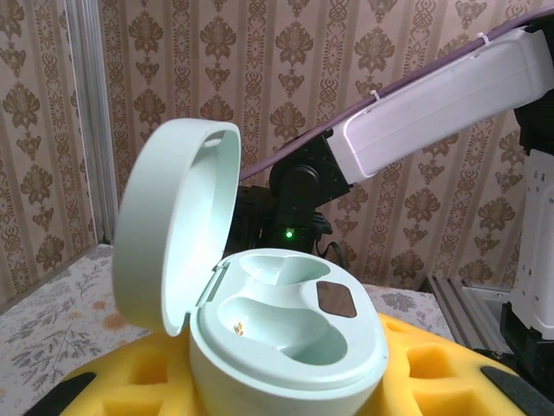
A straight line from the point at (91, 275) to the case located at (286, 338) would be 66.4 cm long.
In camera coordinates, the case located at (286, 338) has a depth of 7.1 cm.
From where the picture was taken, the point at (191, 137) is about 6.4 cm away.
